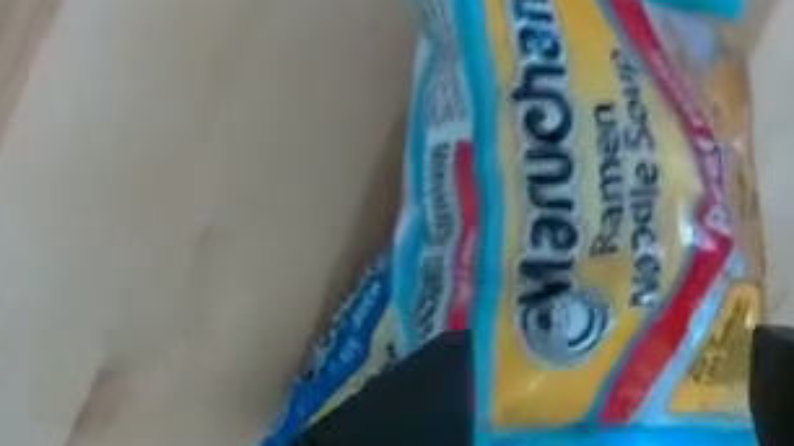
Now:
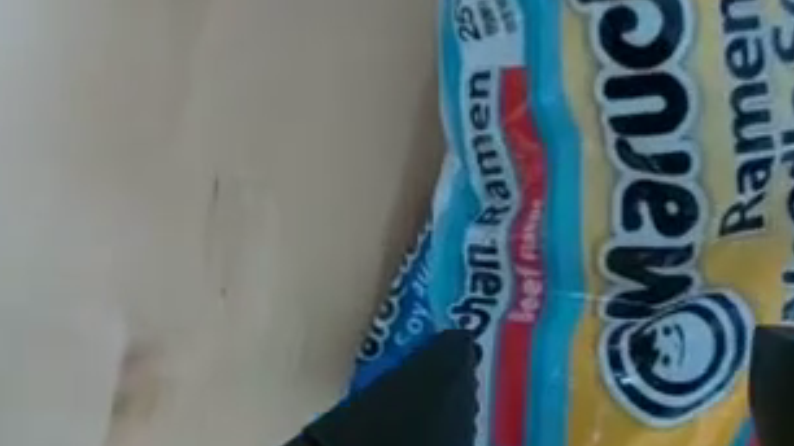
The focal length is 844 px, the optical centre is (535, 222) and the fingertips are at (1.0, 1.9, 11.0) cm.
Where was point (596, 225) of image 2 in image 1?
[512, 243]
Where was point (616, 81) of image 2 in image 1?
[531, 151]
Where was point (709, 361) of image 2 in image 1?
[585, 328]
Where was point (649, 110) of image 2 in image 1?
[551, 170]
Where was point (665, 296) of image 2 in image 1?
[555, 292]
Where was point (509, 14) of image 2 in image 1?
[464, 107]
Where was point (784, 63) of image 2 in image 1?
[631, 149]
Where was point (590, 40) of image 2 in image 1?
[517, 124]
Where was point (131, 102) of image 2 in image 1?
[154, 164]
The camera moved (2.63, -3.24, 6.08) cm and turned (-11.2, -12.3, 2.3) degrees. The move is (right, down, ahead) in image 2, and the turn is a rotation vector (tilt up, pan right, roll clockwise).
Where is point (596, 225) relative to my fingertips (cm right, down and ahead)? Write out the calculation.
In image 1: (512, 243)
Lens distortion: small
Corrected for the turn = (512, 243) rotated by (11.2, 12.3, -2.3) degrees = (694, 72)
Disparity in y = 72 - 225 = -153 px
Pixels from centre = 72 - 222 = -150 px
Depth = (focal length * move down - pixels from centre * move ahead) / disparity = (844 * (-3.24) - (-150) * 6.08) / (-153) = (-2734.56 - (-912)) / (-153) = -1822.56 / (-153) = 11.9 cm
Right of the camera = (x - centre x) * depth / focal length = (596 - 535) * 11.9 / 844 = 0.9 cm
Down from the camera = (y - centre y) * depth / focal length = (225 - 222) * 11.9 / 844 = 0.0 cm
Offset = (right, down, depth) - fingertips = (0.9, 0.0, 11.9) - (1.0, 1.9, 11.0) = (-0.1, -1.9, 0.9) cm
Between the fingers? no
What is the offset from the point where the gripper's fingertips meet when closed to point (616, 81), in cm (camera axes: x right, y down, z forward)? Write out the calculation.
In image 1: (531, 151)
Lens distortion: small
Corrected for the turn = (531, 151) rotated by (11.2, 12.3, -2.3) degrees = (712, -28)
Disparity in y = -28 - 81 = -109 px
Pixels from centre = -28 - 222 = -250 px
Depth = (focal length * move down - pixels from centre * move ahead) / disparity = (844 * (-3.24) - (-250) * 6.08) / (-109) = (-2734.56 - (-1520)) / (-109) = -1214.56 / (-109) = 11.1 cm
Right of the camera = (x - centre x) * depth / focal length = (616 - 535) * 11.1 / 844 = 1.1 cm
Down from the camera = (y - centre y) * depth / focal length = (81 - 222) * 11.1 / 844 = -1.9 cm
Offset = (right, down, depth) - fingertips = (1.1, -1.9, 11.1) - (1.0, 1.9, 11.0) = (0.1, -3.8, 0.1) cm
Between the fingers? no
